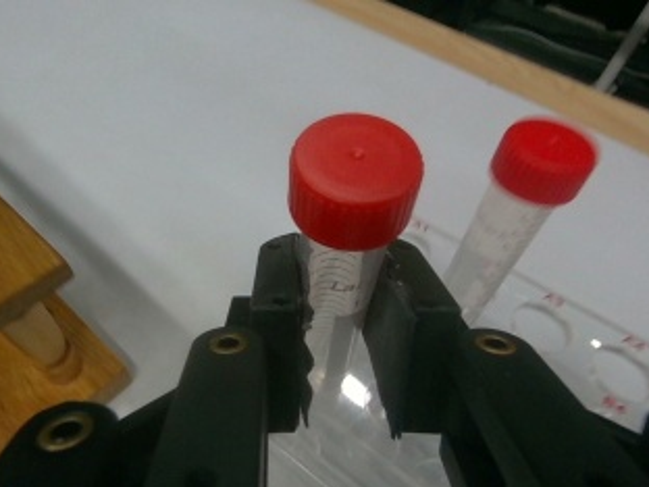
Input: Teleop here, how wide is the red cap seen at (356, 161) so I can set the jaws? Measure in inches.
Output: 0.6 in
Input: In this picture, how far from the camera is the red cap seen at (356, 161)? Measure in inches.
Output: 2.2 in
